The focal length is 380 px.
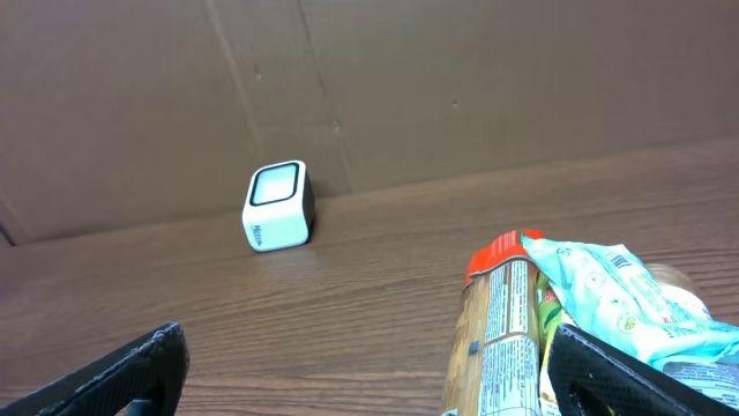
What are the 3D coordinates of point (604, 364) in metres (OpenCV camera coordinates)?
(0.047, 0.031, 0.073)

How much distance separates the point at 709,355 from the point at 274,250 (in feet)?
1.55

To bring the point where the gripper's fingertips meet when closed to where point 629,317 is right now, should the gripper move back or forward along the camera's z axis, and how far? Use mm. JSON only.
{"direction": "forward", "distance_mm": 97}

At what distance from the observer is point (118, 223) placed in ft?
2.64

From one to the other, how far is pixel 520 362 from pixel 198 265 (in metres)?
0.48

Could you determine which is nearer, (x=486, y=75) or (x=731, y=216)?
(x=731, y=216)

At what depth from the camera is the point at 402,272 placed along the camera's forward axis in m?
0.42

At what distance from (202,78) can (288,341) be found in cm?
48.1

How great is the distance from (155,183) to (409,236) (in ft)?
1.80

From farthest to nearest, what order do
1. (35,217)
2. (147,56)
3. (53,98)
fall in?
1. (35,217)
2. (53,98)
3. (147,56)

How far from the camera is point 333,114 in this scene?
0.62m

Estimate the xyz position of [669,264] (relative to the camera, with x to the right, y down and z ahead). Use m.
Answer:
(0.278, 0.053, 0.340)

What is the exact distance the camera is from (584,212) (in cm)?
44.5

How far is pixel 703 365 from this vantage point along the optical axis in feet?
0.56

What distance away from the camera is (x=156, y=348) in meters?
0.08

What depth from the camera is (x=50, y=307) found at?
0.55 meters

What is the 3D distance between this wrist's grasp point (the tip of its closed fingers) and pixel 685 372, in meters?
0.17

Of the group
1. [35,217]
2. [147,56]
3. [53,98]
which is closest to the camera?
[147,56]

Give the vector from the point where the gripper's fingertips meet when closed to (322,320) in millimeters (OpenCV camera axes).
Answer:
(-44, 82, 288)

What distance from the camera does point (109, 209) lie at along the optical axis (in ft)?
2.60

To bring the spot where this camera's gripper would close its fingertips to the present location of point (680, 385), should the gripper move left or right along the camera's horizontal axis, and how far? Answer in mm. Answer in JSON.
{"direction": "right", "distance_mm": 54}

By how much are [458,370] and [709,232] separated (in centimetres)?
30.8

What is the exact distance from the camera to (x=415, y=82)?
1.904 ft

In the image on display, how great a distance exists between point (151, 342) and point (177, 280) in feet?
1.66

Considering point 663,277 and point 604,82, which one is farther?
point 604,82

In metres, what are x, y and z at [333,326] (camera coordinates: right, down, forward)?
(-0.033, 0.119, 0.372)

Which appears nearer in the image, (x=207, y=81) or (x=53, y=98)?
(x=207, y=81)
